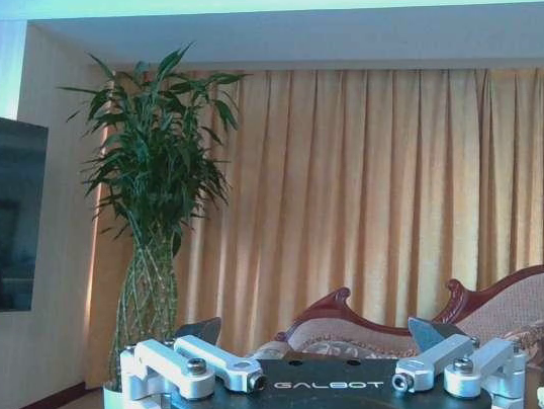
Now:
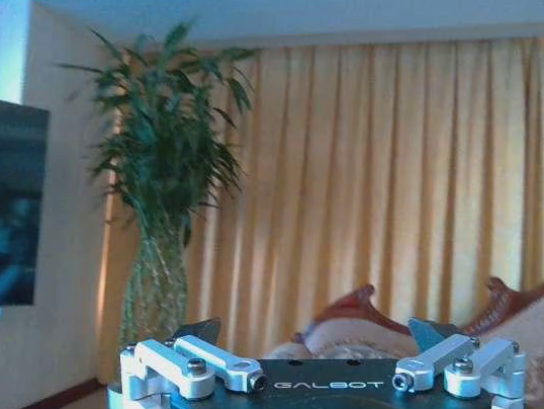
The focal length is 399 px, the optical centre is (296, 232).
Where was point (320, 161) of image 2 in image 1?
[298, 175]
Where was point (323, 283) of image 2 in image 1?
[301, 288]
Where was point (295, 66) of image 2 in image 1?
[275, 88]
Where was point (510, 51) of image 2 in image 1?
[465, 80]
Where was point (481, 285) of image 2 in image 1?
[443, 287]
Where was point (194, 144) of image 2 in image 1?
[187, 159]
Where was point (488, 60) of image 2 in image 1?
[447, 87]
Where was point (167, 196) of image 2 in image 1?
[159, 208]
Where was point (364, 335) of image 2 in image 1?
[341, 332]
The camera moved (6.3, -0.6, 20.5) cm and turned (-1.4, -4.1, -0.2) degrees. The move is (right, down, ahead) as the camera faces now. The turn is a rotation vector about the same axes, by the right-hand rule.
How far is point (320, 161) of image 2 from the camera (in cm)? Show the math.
Match in image 1: (298, 175)
Lens distortion: small
With the camera's turn undone = (298, 175) rotated by (1.4, 4.1, 0.2) degrees = (327, 165)
Parallax in x = 327 − 320 = 7 px, too small to triangulate
Depth ≈ 250.7 cm
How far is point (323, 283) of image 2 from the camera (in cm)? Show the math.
Match in image 1: (301, 288)
Lens distortion: small
With the camera's turn undone = (301, 288) rotated by (1.4, 4.1, 0.2) degrees = (329, 278)
Parallax in x = 329 − 323 = 6 px, too small to triangulate
Depth ≈ 245.9 cm
